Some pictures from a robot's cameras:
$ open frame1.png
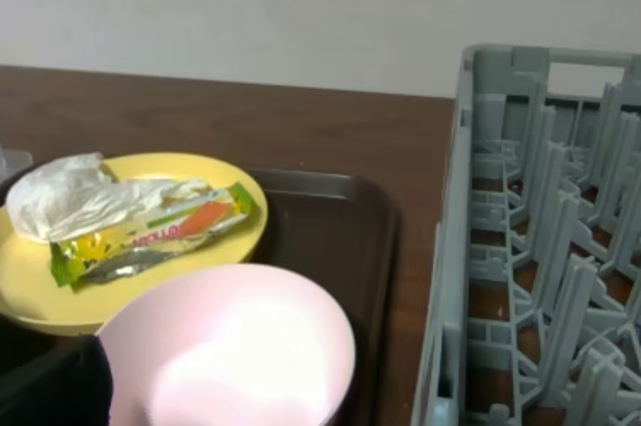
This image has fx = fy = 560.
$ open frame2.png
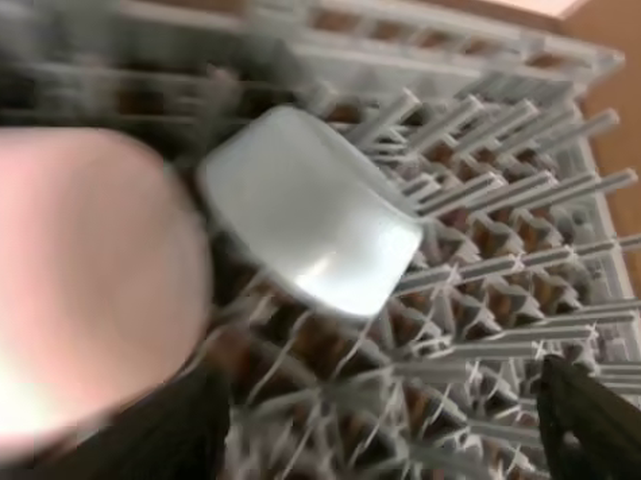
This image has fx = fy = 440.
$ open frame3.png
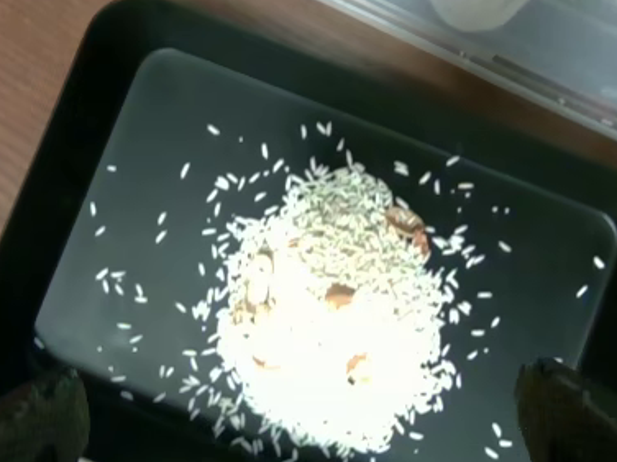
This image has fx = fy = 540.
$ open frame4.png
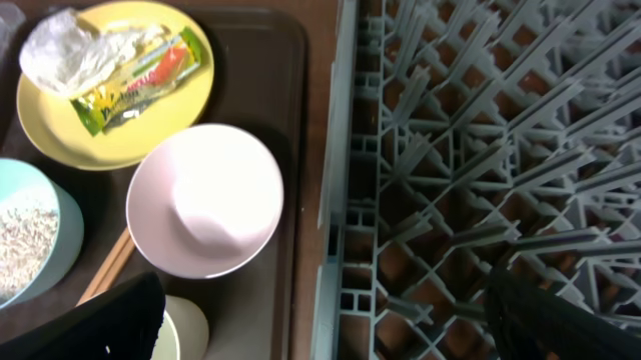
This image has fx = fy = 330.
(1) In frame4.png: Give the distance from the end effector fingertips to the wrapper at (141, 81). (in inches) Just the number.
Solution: 12.0
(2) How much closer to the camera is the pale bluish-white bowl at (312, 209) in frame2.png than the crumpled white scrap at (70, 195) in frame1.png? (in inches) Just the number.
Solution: 6.8
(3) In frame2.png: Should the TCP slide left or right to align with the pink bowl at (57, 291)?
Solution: left
